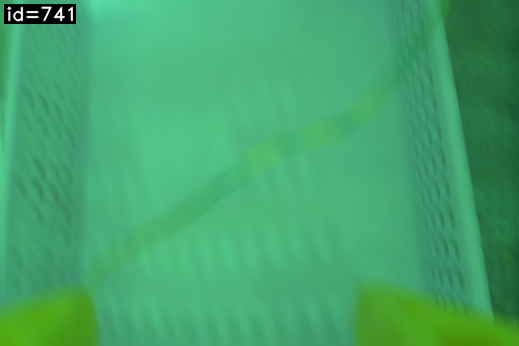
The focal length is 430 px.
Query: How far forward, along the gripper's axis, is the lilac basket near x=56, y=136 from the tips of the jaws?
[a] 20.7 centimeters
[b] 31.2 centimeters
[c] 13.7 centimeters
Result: [a] 20.7 centimeters
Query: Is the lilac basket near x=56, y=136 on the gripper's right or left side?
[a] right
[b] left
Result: [b] left
